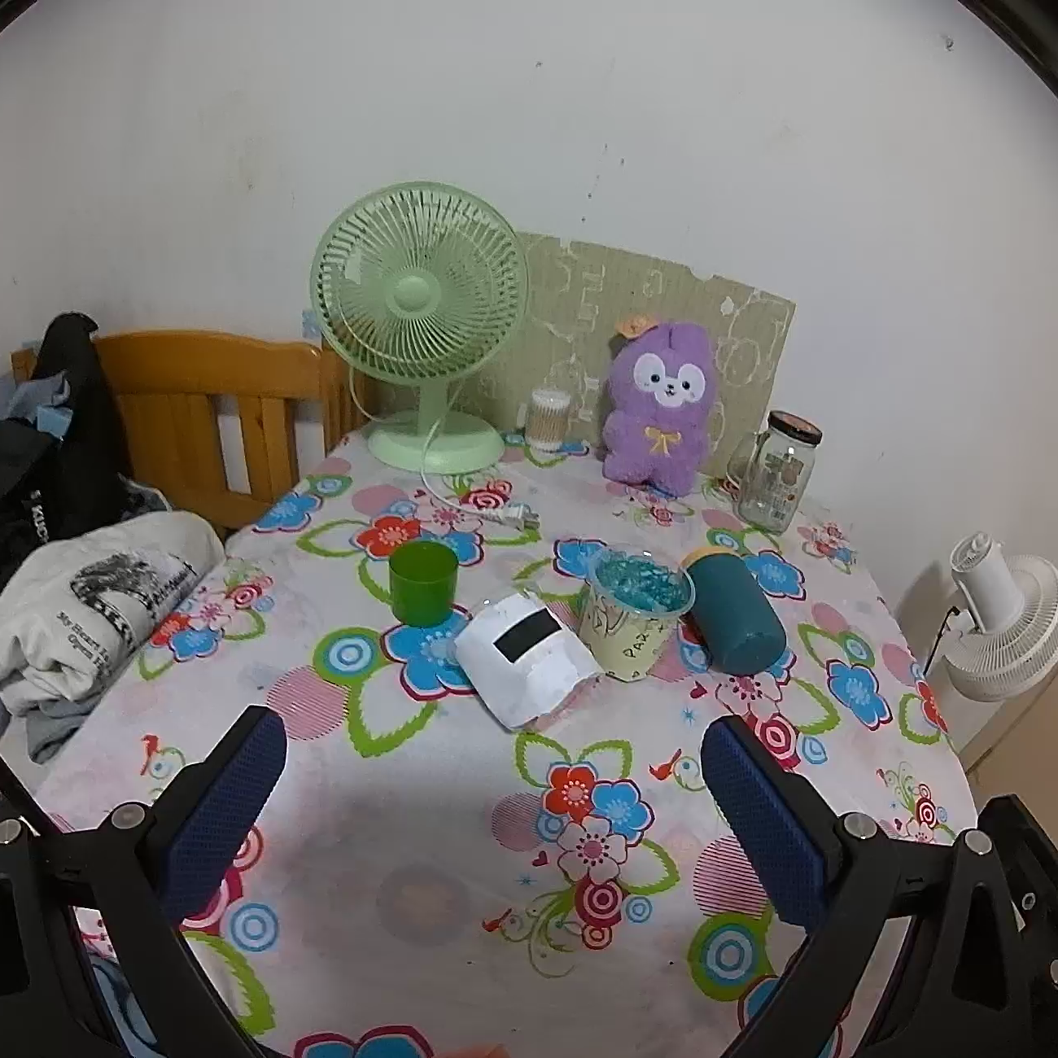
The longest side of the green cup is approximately 68 millimetres.
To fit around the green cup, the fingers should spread 48 millimetres.
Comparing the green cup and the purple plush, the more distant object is the purple plush.
